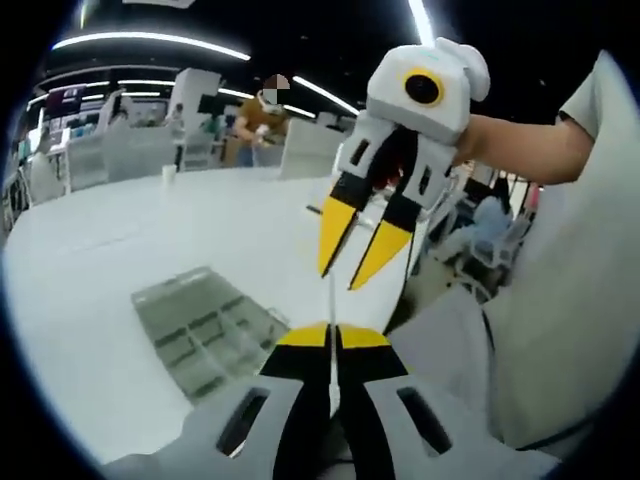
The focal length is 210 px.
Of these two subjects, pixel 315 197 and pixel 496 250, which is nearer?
pixel 315 197

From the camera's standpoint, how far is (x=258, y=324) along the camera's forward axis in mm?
276

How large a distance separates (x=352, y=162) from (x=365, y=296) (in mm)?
342

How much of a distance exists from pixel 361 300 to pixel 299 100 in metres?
5.292

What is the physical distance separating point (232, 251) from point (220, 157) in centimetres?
414.4

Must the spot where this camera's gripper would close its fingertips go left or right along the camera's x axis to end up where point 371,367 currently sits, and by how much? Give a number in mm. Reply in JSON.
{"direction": "right", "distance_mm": 18}

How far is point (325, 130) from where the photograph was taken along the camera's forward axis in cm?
135.8

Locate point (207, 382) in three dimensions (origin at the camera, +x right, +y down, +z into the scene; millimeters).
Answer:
(-149, 182, 179)

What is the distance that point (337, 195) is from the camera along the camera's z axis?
0.137m

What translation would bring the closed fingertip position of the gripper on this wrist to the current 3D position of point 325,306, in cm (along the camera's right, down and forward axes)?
(-0.4, 8.4, 24.9)

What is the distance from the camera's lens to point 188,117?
11.008ft

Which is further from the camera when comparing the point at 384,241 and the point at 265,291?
the point at 265,291

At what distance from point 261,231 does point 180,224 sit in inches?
9.43

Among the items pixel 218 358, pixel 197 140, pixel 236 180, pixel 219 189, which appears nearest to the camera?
pixel 218 358

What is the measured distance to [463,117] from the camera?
10.5 centimetres

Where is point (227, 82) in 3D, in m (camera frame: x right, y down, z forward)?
(-2.449, -3.629, 3.717)

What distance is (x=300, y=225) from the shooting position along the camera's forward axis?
2.208ft

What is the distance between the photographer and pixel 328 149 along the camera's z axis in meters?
1.497

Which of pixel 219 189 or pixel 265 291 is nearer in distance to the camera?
pixel 265 291

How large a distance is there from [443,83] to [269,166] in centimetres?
158.9

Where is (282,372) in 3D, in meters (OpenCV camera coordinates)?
(-0.017, 0.051, 0.064)

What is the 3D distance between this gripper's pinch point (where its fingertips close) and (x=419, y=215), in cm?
8.8

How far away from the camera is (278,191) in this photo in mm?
967

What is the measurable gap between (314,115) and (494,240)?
192.48 inches

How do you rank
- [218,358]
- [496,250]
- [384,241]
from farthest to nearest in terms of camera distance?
[496,250]
[218,358]
[384,241]

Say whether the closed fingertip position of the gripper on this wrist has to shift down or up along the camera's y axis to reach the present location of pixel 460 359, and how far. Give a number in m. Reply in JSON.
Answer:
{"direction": "down", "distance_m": 0.087}

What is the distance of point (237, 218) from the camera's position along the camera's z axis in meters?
0.605
